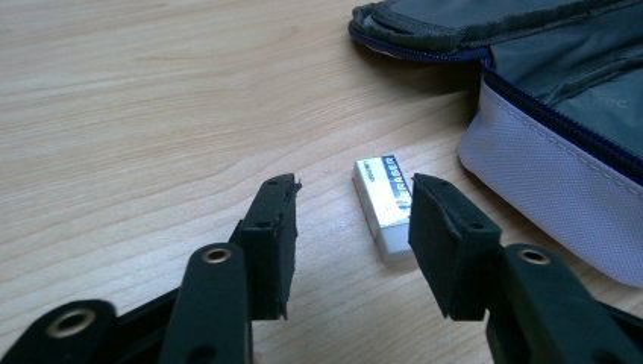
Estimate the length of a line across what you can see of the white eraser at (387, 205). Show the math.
True size ≈ 4.2 cm
Edges: (372, 159), (405, 258)
Size in the image = sqrt((405 - 372)^2 + (258 - 159)^2) = 104 px
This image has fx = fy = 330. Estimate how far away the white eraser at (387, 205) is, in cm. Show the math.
Depth = focal length * true size / size in the image = 330 * 4.2 / 104 = 13.3 cm
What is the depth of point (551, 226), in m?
0.12
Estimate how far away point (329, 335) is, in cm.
11.0
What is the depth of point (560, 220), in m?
0.11
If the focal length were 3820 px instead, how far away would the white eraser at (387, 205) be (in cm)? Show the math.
Depth = focal length * true size / size in the image = 3820 * 4.2 / 104 = 154.3 cm
